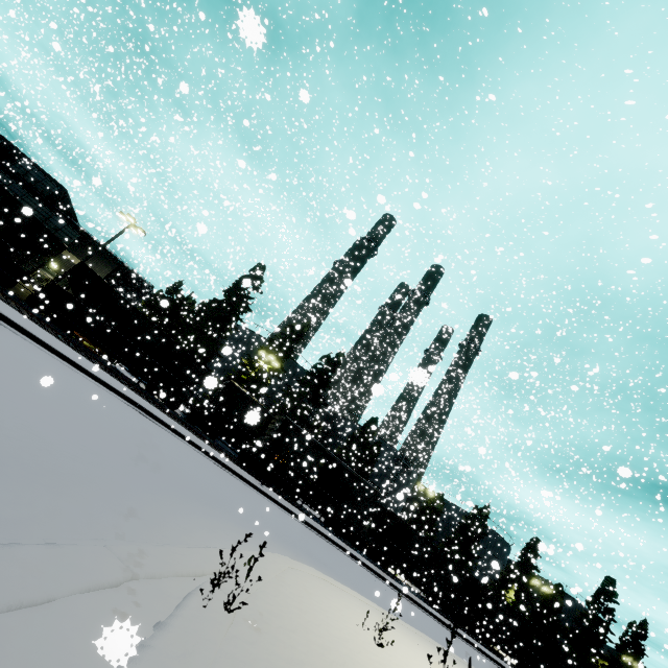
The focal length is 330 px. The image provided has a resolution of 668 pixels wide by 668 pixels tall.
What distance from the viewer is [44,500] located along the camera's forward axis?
282cm

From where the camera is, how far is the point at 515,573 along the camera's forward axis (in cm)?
4572

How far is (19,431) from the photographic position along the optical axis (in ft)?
12.3

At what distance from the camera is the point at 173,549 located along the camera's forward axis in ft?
9.24

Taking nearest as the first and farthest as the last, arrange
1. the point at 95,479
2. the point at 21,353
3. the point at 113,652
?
the point at 113,652, the point at 95,479, the point at 21,353

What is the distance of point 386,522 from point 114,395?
81.9ft

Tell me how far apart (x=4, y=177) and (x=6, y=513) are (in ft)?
131

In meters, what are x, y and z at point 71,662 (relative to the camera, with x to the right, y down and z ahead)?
(-1.01, 1.26, 1.29)

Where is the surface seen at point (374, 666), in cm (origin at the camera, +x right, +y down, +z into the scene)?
(46, 380, 381)

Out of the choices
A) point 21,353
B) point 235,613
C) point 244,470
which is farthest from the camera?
point 244,470

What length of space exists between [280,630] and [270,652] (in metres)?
0.50

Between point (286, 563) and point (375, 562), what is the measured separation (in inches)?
1200

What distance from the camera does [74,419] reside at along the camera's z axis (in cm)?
601

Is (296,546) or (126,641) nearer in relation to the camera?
(126,641)

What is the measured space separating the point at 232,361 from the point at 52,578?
138ft

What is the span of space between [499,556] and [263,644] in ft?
215

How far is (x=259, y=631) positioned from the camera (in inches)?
103

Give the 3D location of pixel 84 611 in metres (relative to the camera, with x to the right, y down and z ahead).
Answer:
(-1.18, 1.30, 1.57)

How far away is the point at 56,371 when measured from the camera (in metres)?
9.52

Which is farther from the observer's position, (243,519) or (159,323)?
(159,323)

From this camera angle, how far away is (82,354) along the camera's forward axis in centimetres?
1852

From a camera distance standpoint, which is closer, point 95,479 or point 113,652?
point 113,652

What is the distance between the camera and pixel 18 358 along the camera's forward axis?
7.42m
